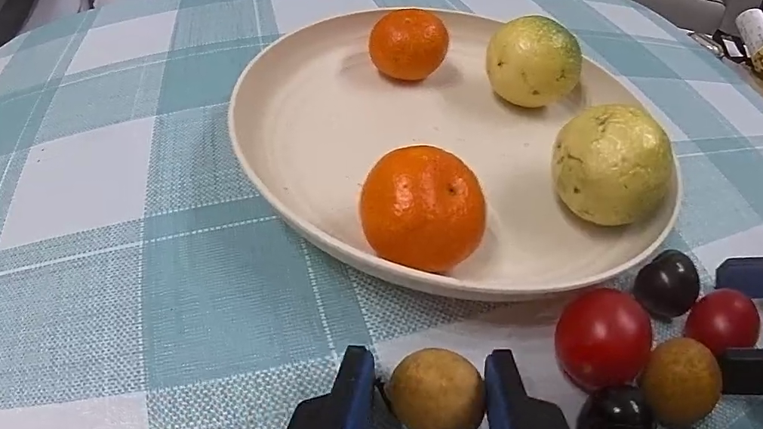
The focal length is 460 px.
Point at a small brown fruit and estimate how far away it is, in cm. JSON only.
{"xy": [438, 400], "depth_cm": 10.8}
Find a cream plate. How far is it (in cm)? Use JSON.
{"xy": [283, 146], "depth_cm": 18.4}
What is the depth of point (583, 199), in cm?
16.3
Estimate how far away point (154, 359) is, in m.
0.123
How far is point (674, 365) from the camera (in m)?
0.123
